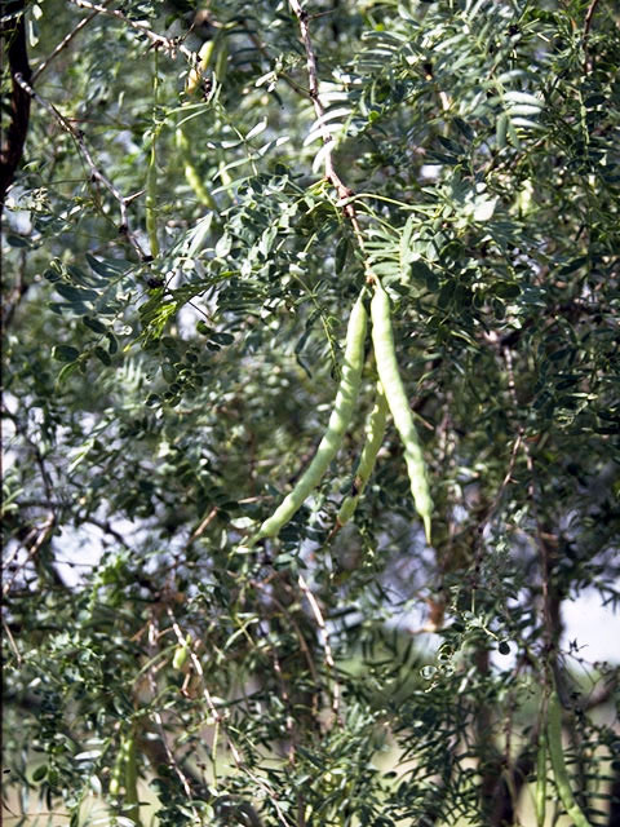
A gripper closing on the long slender pod at (399, 403) needs an opening of about 1.1 cm.
The estimated depth of the long slender pod at (399, 403) from the camera is 96.1 cm.
The physical width of the brown branch at (89, 163) comes out to 0.6 cm.
